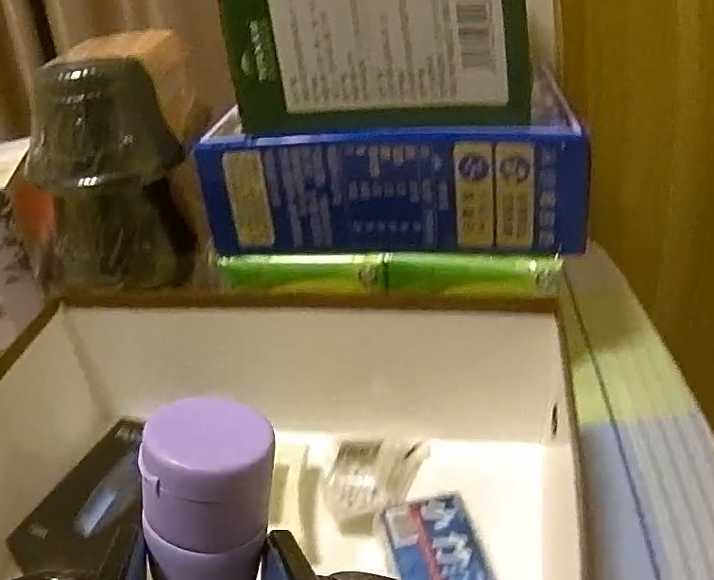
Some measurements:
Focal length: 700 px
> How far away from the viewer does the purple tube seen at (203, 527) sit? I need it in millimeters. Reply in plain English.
Approximately 117 millimetres.
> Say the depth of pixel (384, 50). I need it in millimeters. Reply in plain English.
It's roughly 453 millimetres from the lens.
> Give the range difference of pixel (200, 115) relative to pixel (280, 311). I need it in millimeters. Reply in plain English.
About 120 millimetres.
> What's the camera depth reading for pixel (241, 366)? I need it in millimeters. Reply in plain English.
Somewhere near 476 millimetres.
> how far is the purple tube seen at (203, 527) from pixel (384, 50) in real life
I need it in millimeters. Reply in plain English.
My estimate is 394 millimetres.
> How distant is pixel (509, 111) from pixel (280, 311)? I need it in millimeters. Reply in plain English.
Around 206 millimetres.
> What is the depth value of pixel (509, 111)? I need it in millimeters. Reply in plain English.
Depth: 465 millimetres.
